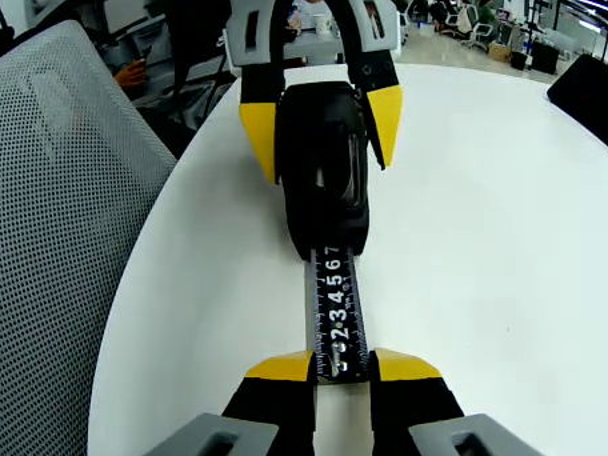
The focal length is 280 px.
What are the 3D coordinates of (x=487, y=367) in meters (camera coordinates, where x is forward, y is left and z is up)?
(0.106, -0.088, -0.071)

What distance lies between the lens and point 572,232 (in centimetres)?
14.7

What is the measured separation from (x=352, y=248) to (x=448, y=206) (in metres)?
0.086

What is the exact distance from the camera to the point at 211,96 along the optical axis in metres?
1.335

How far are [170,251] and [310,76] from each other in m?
0.350

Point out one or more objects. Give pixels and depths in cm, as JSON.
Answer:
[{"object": "black tape measure case", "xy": [320, 166], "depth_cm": 12.5}]

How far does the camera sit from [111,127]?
0.687 feet

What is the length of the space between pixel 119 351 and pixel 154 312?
0.036 m

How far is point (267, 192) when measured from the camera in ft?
0.706

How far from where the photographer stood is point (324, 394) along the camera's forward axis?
114mm

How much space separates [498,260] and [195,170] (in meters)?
0.259

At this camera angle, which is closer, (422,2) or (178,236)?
(178,236)

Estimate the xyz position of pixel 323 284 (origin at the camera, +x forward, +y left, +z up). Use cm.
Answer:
(14.1, -0.9, -2.9)

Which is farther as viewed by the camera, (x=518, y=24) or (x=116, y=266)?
(x=518, y=24)

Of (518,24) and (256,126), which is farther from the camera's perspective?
(518,24)

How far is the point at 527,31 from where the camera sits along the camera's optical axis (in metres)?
2.617

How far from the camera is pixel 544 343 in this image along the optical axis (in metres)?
0.104

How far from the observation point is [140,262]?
0.596ft
